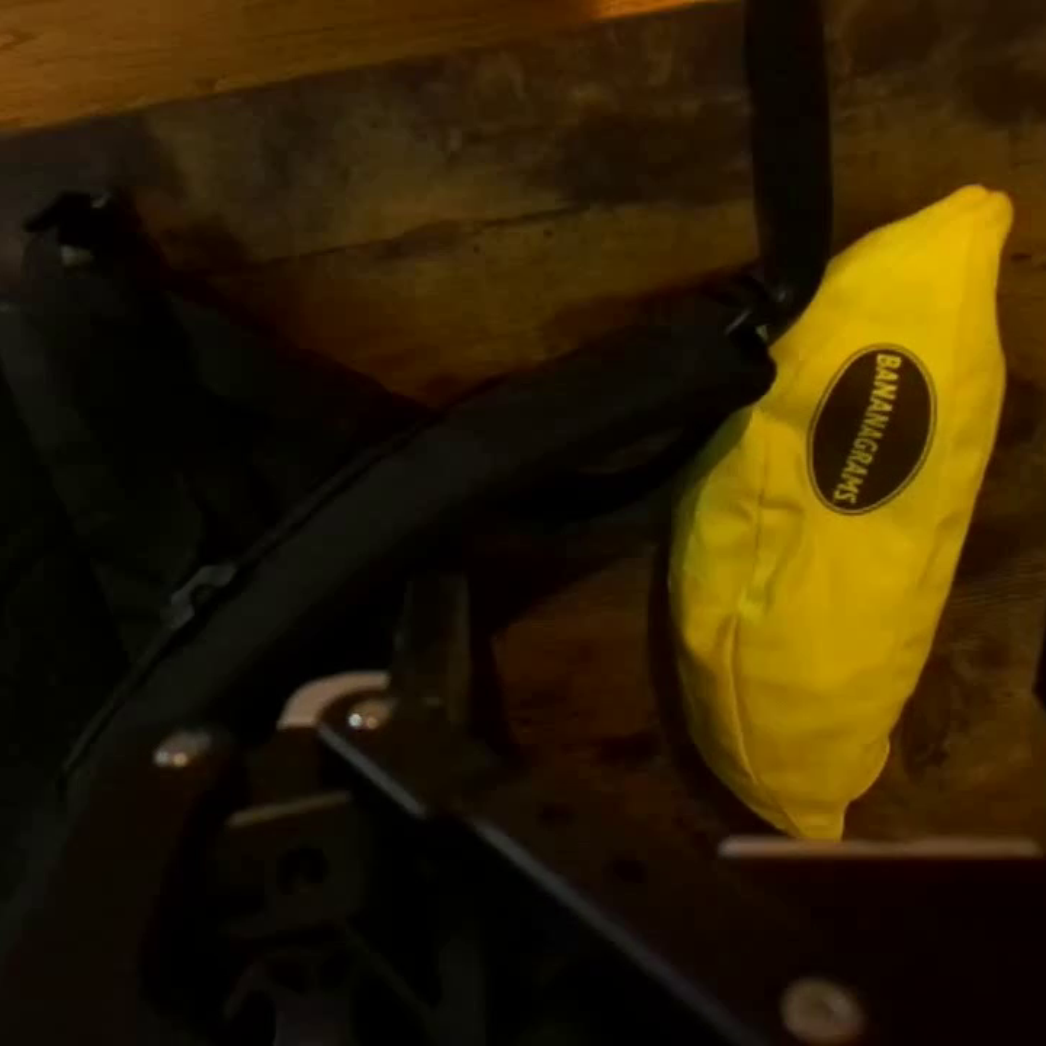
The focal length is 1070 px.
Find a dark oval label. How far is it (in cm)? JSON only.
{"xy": [875, 419], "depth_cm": 29.3}
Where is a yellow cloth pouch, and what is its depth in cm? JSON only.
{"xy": [828, 496], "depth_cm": 30.0}
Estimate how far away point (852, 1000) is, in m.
0.07
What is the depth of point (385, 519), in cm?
25.3
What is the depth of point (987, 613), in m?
0.36
